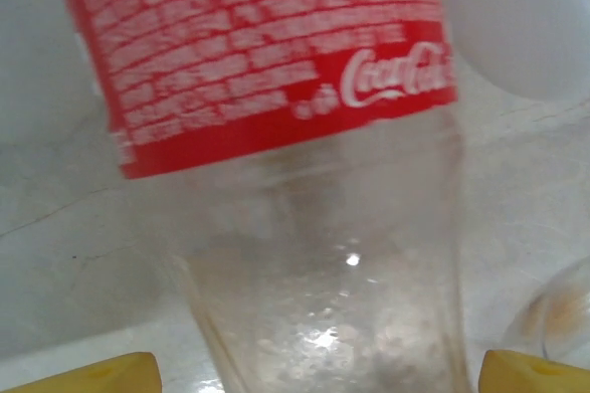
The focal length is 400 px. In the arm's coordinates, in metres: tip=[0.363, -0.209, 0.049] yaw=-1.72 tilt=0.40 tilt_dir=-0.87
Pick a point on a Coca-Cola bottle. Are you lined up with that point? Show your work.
Coca-Cola bottle: pixel (284, 127)
Spot straight below the gripper: (296, 331)
Error right in the picture ≈ -0.014 m
Error up in the picture ≈ 0.053 m
Picture right, in the arm's axes = (cos(yaw), sin(yaw)) = (cos(-1.72), sin(-1.72)) = (-0.149, -0.989)
Picture up, in the arm's axes = (-sin(yaw), cos(yaw)) = (0.989, -0.149)
Move = error right · picture right + error up · picture up = -0.014 · (-0.149, -0.989) + 0.053 · (0.989, -0.149) = (0.055, 0.006) m
Goal = tip + move = (0.363, -0.209) + (0.055, 0.006) = (0.418, -0.203) m
Distance to move = √(0.055² + 0.006²) = 0.055 m
Lined up (within 0.02 m)? 0.055 ≥ 0.02, so no
